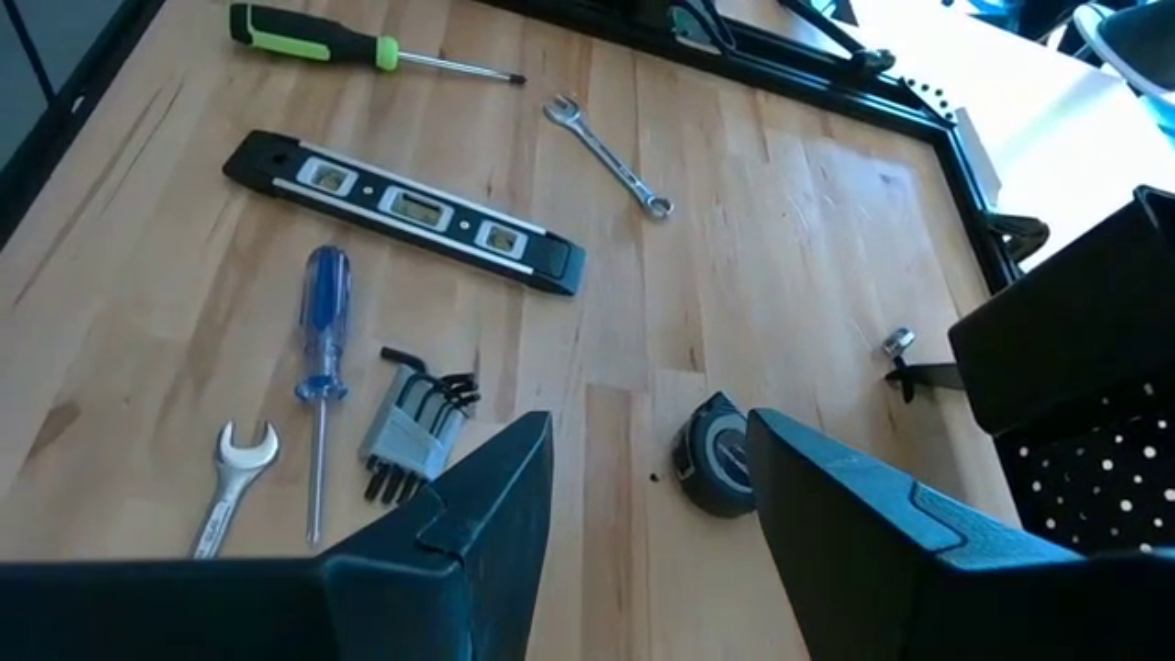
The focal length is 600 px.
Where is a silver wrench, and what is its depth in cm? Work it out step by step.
Position in the image: (606, 156)
Edges: (553, 100), (670, 214)
Span in pixels = sqrt((670 - 553)^2 + (214 - 100)^2) = 163 px
Physical span: about 13.8 cm
Depth = focal length * physical span / span in pixels = 600 * 13.8 / 163 = 50.8 cm
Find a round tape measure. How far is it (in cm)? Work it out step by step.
Position in the image: (715, 458)
Edges: (705, 400), (716, 515)
Span in pixels = sqrt((716 - 705)^2 + (515 - 400)^2) = 116 px
Physical span: about 6.8 cm
Depth = focal length * physical span / span in pixels = 600 * 6.8 / 116 = 35.2 cm
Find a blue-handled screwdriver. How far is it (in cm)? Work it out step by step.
Position in the image: (325, 349)
Edges: (296, 395), (341, 397)
Span in pixels = sqrt((341 - 296)^2 + (397 - 395)^2) = 45 px
Physical span: about 2.2 cm
Depth = focal length * physical span / span in pixels = 600 * 2.2 / 45 = 29.3 cm
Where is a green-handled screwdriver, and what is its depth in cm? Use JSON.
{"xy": [349, 43], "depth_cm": 42.8}
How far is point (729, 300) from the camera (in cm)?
45.2
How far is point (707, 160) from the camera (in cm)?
52.5
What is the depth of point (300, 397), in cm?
30.8
